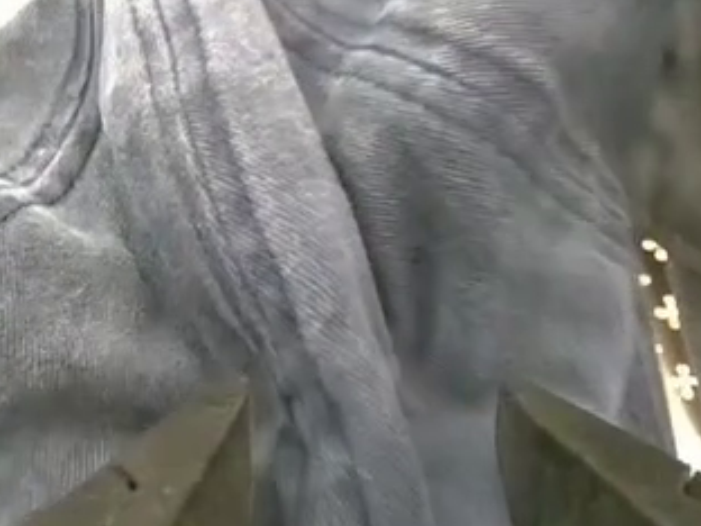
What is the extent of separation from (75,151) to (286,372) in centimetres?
5.5

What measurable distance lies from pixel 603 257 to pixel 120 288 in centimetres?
8.1

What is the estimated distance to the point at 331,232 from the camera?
0.368 feet

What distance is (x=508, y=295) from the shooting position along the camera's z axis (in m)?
0.123

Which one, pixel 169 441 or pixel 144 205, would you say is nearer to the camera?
pixel 169 441

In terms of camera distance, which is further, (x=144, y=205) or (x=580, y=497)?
(x=144, y=205)

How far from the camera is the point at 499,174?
12.2cm

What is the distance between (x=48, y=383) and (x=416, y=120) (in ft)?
0.240

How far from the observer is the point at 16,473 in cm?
11.2

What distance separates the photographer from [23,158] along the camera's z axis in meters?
0.127

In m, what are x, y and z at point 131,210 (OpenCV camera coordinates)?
(-0.036, -0.009, 0.119)

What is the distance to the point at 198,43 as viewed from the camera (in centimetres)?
12.1

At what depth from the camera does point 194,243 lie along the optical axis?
4.46 inches

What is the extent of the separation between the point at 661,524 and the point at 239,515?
0.046 m

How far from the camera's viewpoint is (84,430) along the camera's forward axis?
11.3 cm

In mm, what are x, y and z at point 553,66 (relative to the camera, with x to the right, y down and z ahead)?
(34, -33, 123)

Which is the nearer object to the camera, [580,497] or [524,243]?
[580,497]

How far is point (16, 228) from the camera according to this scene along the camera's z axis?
0.386ft

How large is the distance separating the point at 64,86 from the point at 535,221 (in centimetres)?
8.7

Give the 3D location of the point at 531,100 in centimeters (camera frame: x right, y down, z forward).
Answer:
(3.0, -2.7, 12.2)

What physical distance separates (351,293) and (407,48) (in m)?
0.044
